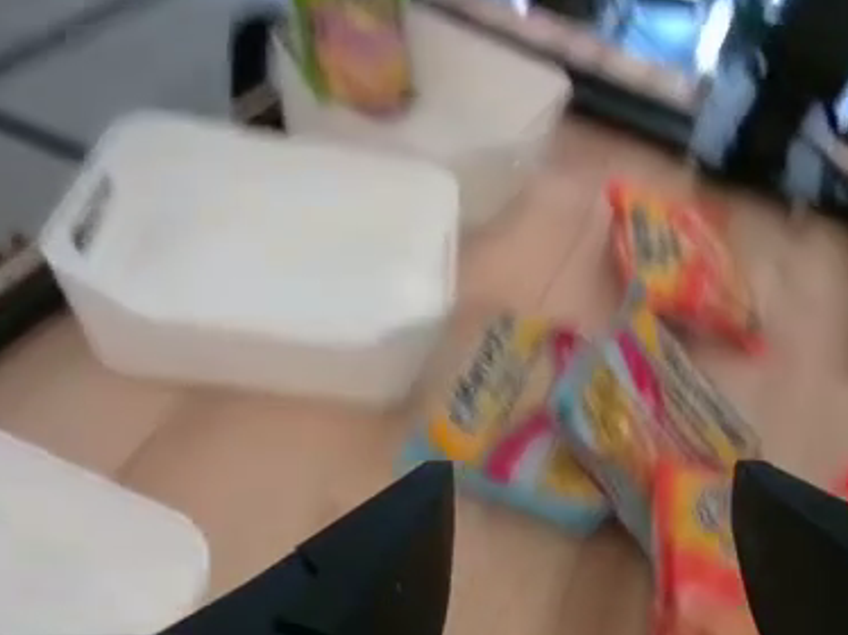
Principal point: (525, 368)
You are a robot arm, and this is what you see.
How far is the orange-red packet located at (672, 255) from the fingertips along the camera's axes (x right, y down, z forward)? Express x, y, z in inches as the signed offset from the fingertips to it.
(3.8, -4.0, 16.7)
